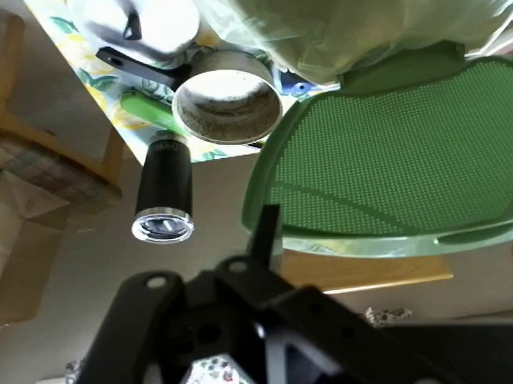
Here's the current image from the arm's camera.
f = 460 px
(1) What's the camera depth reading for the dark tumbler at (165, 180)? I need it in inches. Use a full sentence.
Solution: Measured from the camera, the dark tumbler at (165, 180) is 29.1in away.
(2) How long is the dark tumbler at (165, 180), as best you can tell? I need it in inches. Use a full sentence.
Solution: Measured along its longest side, the dark tumbler at (165, 180) is about 7.0in.
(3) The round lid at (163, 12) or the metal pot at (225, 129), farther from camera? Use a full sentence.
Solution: Looking at the round lid at (163, 12) and the metal pot at (225, 129), the one further back is the metal pot.
